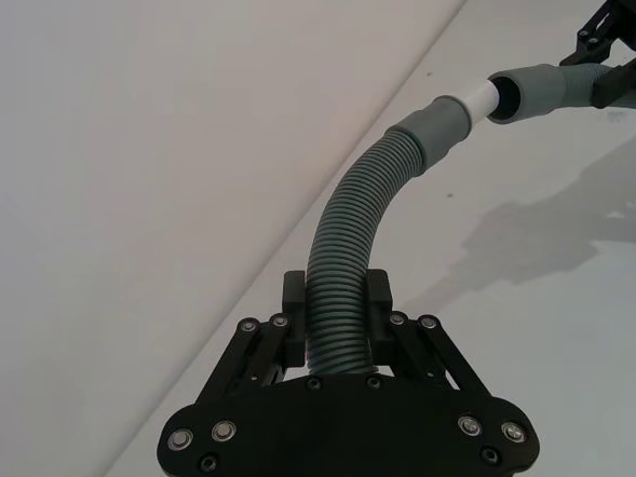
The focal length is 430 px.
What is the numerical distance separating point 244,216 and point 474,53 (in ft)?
1.325

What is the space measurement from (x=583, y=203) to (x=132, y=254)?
398mm

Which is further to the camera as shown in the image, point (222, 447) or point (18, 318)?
point (18, 318)

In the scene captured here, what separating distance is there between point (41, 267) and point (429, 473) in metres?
0.302

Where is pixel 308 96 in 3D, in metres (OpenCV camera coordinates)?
(-0.011, -0.160, 0.479)

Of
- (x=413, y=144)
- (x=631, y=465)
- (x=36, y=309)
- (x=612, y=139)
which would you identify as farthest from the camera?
(x=612, y=139)

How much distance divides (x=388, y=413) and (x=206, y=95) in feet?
1.136

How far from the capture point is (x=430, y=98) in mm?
558

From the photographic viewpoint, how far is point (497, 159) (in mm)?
462

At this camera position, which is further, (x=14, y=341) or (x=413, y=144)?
(x=14, y=341)

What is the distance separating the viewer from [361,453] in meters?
0.086

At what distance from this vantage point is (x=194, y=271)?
0.404m

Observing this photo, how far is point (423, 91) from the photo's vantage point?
22.69 inches

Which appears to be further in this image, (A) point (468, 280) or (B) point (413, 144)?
(A) point (468, 280)

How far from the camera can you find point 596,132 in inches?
17.22

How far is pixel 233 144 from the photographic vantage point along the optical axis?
411mm

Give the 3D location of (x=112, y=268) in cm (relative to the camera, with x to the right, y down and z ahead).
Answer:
(-16.3, 2.4, 33.6)

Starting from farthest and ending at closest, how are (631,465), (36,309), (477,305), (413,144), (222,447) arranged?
(477,305) → (36,309) → (631,465) → (413,144) → (222,447)

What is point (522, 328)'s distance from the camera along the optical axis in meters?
0.325

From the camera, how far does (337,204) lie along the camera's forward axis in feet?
0.525

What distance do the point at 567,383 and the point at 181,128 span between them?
13.92 inches

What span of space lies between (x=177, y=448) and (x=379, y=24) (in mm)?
576

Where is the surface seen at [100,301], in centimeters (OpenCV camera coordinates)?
(-17.1, 5.0, 33.3)
